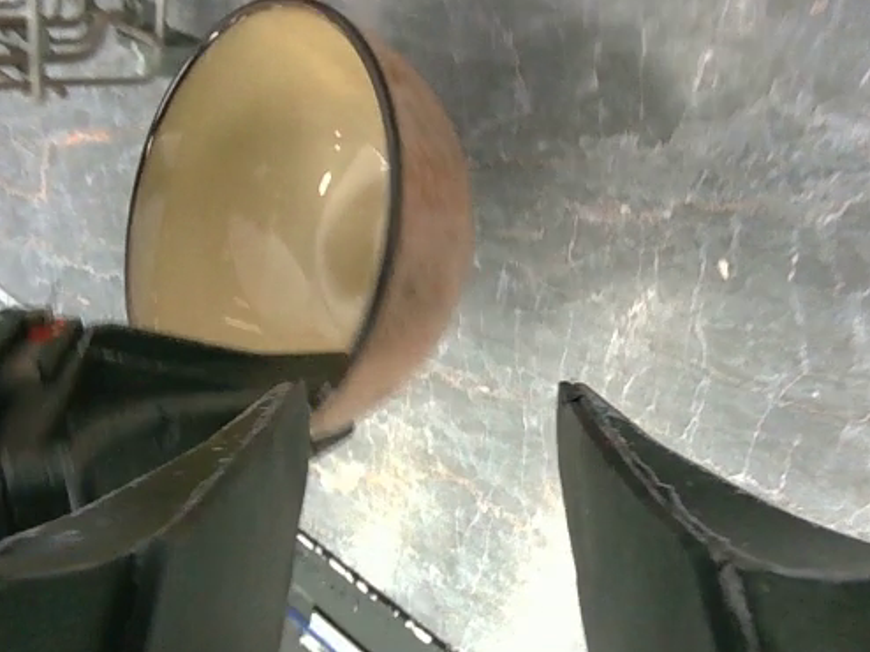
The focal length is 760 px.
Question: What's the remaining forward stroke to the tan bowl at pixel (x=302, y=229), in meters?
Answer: about 0.114 m

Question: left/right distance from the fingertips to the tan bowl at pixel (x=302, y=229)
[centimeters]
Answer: left 4.8 cm

